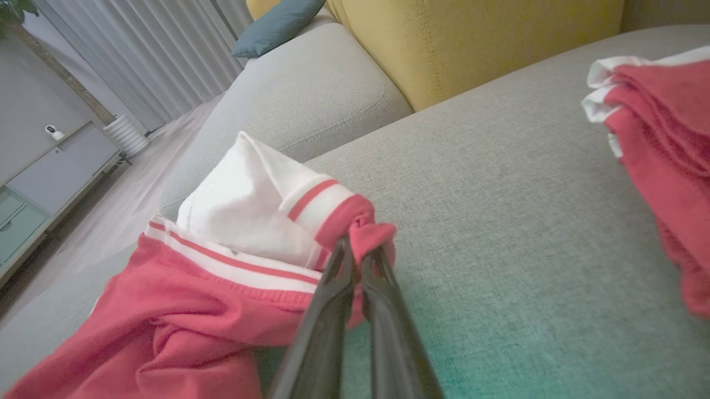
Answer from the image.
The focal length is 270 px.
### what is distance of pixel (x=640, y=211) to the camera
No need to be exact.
That's 13 centimetres.

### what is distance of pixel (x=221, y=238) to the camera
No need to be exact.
That's 15 centimetres.

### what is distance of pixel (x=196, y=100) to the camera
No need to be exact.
That's 333 centimetres.

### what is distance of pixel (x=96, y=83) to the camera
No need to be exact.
That's 291 centimetres.

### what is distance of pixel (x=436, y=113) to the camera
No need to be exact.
That's 29 centimetres.

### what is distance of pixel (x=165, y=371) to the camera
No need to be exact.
That's 11 centimetres.

